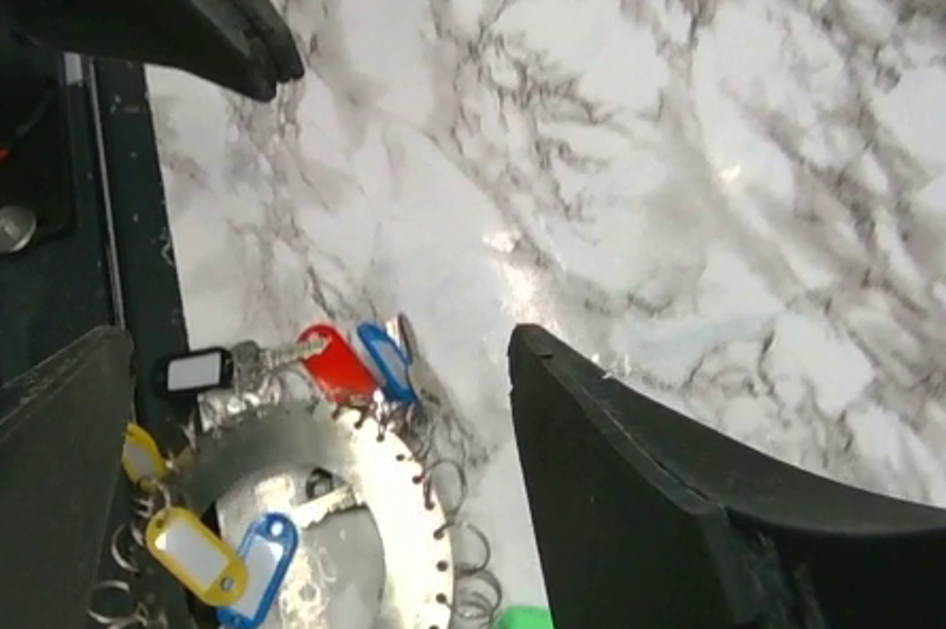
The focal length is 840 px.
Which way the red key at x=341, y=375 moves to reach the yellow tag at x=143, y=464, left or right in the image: left.
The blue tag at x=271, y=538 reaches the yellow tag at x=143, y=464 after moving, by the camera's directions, 0.058 m left, 0.026 m up and 0.018 m forward.
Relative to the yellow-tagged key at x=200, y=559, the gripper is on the right.
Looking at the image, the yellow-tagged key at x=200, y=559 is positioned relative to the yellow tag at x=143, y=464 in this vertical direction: down.
